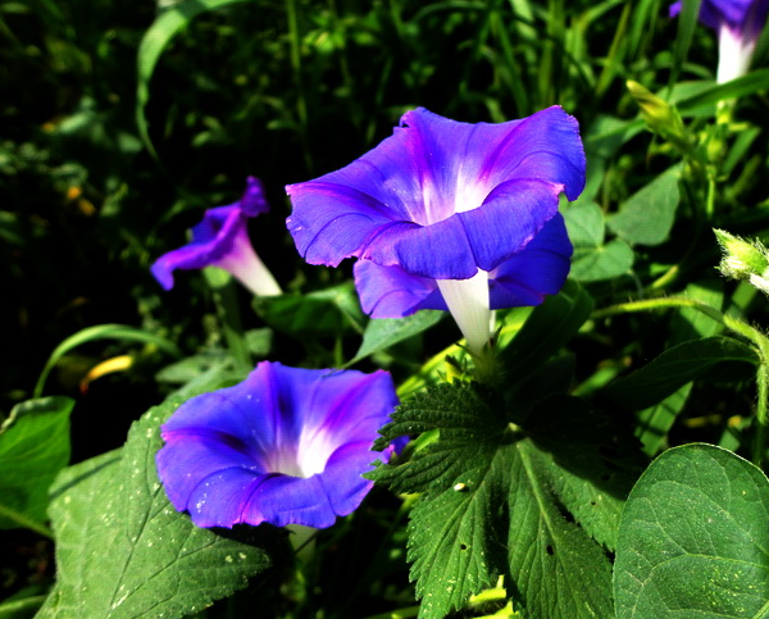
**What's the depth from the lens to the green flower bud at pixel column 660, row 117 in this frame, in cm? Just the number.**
29.5

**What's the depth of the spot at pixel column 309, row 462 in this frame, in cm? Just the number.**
29.8

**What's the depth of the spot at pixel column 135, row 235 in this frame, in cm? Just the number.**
40.5

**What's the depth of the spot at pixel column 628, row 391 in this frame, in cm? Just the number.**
28.0

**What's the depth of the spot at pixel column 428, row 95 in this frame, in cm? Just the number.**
39.8

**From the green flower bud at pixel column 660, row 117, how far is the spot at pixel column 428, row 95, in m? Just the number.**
0.118

